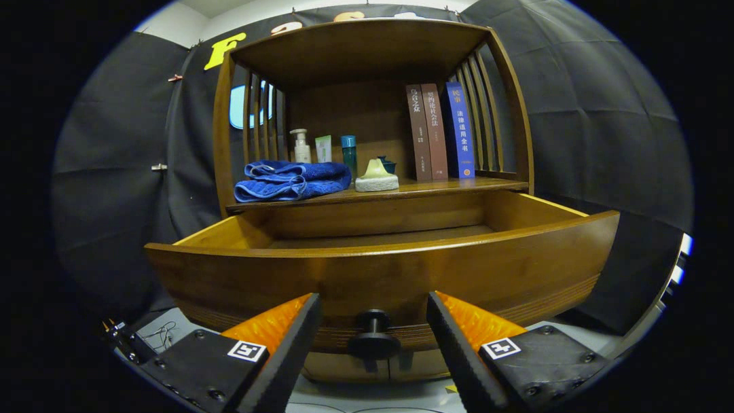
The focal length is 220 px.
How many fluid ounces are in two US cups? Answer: 16 fluid ounces
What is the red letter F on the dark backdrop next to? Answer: The F is yellow; it's beside the wooden shelf.
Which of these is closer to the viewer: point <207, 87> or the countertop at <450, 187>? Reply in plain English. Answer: Of point <207, 87> and the countertop at <450, 187>, the lower depth value goes to the countertop at <450, 187>.
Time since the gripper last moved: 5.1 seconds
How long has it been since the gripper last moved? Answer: It has been 5.1 seconds since the gripper last moved.
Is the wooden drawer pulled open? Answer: Yes, the drawer is pulled open.
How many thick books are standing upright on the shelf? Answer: Three books
